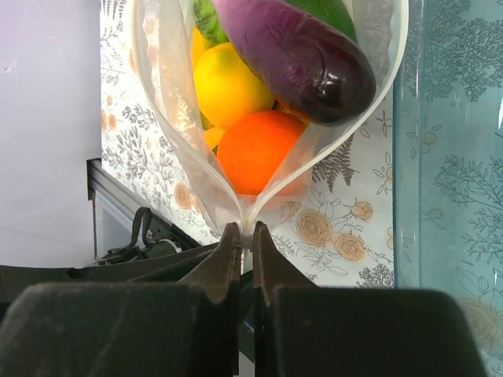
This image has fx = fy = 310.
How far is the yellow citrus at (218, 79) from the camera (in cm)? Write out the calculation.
Actual size ≈ 5.3 cm
Edge pixels: (201, 56), (245, 115)
Size in the image = sqrt((245 - 201)^2 + (115 - 56)^2) = 74 px
Distance = focal length * actual size / size in the image = 310 * 5.3 / 74 = 22.2 cm
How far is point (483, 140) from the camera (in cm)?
20.9
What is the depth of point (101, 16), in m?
0.503
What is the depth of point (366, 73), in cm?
14.0
